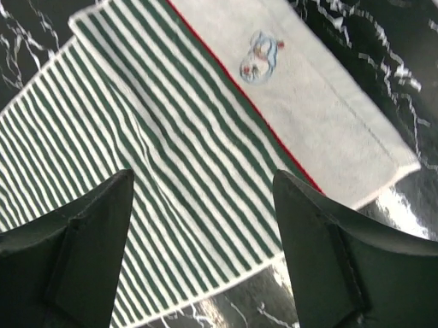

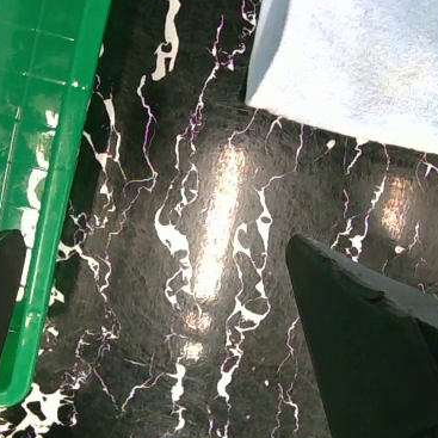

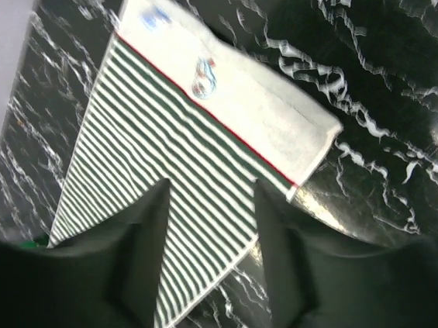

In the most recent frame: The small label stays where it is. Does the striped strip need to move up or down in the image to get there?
Up
